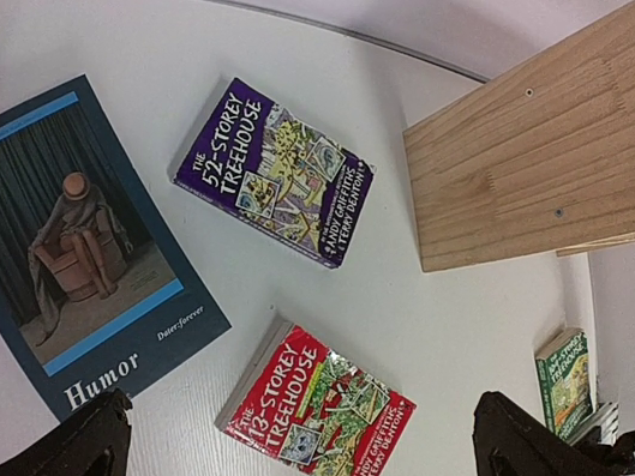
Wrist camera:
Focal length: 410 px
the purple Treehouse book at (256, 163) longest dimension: 0.196m.
